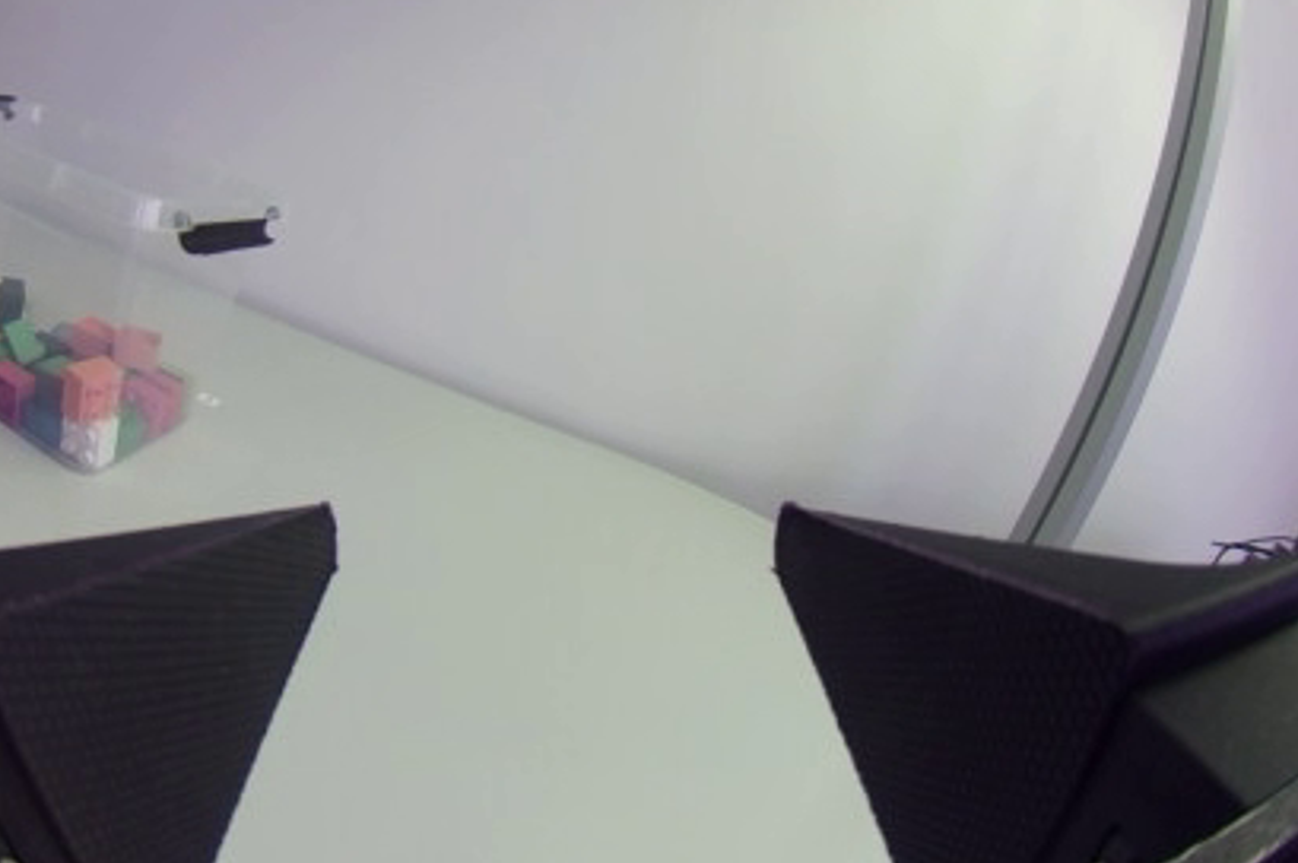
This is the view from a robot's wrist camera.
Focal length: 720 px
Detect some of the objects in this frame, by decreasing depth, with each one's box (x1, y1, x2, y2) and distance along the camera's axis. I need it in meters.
colored cube block: [121, 371, 181, 438], 0.418 m
colored cube block: [111, 327, 162, 371], 0.361 m
colored cube block: [60, 416, 117, 470], 0.357 m
colored cube block: [22, 400, 63, 451], 0.351 m
colored cube block: [60, 355, 124, 422], 0.345 m
colored cube block: [67, 317, 114, 359], 0.335 m

